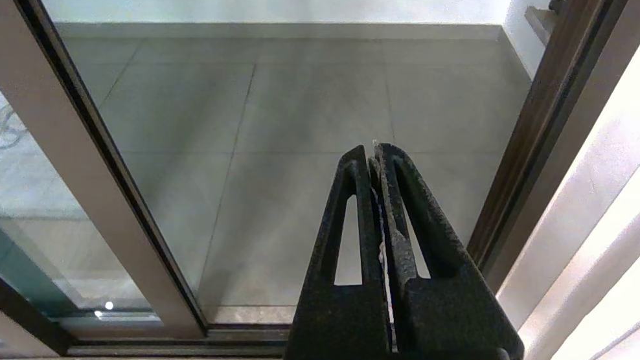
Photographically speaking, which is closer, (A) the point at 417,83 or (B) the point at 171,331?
(B) the point at 171,331

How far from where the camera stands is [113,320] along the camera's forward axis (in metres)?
1.09

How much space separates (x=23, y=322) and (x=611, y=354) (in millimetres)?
1141

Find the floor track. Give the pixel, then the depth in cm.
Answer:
[184,350], 110.5 cm

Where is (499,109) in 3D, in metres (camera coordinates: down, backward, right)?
(-0.262, -1.488, 0.670)

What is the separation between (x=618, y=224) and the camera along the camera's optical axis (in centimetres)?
41.3

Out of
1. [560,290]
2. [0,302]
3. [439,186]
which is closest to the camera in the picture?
[560,290]

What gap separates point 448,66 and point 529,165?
123.3 cm

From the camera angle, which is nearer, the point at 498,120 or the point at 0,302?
the point at 0,302

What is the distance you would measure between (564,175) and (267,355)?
868 millimetres

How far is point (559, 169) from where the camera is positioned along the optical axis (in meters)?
0.49

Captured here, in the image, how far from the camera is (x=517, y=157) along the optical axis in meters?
0.56

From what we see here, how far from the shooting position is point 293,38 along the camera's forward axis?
1854 mm

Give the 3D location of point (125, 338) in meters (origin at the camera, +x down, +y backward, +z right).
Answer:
(0.434, -1.142, -0.530)

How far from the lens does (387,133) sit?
144.5 centimetres

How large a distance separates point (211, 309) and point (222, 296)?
4.2 cm

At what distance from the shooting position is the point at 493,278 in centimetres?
73.5

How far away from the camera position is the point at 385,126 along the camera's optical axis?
146.5 centimetres
